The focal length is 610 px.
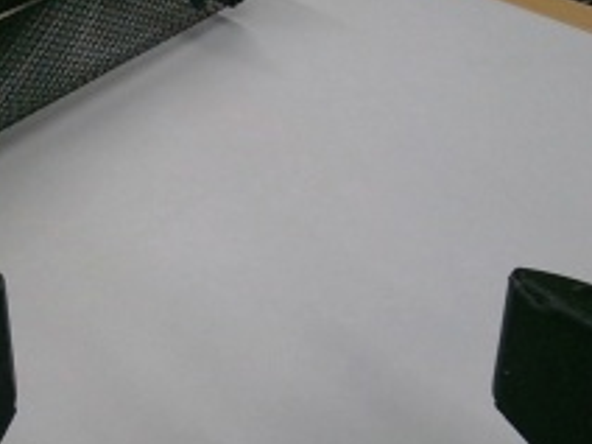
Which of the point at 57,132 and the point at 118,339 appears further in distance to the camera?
the point at 57,132

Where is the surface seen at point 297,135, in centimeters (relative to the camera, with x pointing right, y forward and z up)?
(0.0, 28.9, 4.0)

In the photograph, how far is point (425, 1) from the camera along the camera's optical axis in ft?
1.26

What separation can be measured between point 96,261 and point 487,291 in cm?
14.7

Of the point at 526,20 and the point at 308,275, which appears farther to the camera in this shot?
the point at 526,20

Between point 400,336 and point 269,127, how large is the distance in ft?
0.40

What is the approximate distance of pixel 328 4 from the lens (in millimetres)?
375

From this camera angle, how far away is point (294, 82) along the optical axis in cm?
31.8

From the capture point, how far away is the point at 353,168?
0.28m

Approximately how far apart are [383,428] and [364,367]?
2.2 cm

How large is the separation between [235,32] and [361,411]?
23.1 cm

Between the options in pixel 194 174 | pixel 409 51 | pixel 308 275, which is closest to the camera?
pixel 308 275

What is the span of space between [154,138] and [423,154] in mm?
122

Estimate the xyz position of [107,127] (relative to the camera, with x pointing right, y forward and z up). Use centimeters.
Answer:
(-8.9, 27.9, 4.5)

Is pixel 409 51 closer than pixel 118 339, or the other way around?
pixel 118 339

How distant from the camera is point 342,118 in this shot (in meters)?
0.30

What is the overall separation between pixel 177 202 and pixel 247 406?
95mm

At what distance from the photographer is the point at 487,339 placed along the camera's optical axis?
0.22 meters

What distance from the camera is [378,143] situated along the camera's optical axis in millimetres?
290

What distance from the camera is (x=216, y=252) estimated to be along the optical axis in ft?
0.77

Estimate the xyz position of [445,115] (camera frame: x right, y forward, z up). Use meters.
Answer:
(0.070, 0.310, 0.050)

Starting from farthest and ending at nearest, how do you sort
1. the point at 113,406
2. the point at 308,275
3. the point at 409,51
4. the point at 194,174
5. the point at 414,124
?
the point at 409,51 → the point at 414,124 → the point at 194,174 → the point at 308,275 → the point at 113,406

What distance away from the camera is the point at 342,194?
0.27 m
